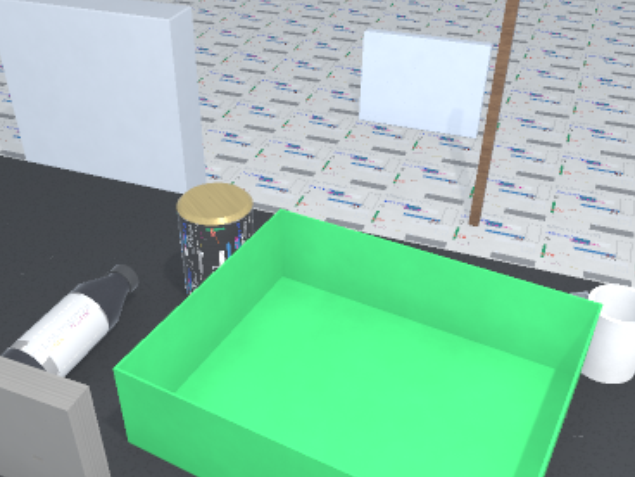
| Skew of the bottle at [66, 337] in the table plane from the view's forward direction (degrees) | 22 degrees |
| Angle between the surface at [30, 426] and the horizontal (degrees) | 90 degrees |
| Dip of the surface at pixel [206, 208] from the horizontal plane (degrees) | 0 degrees |
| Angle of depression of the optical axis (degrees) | 35 degrees |
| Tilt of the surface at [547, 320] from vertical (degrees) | 0 degrees |
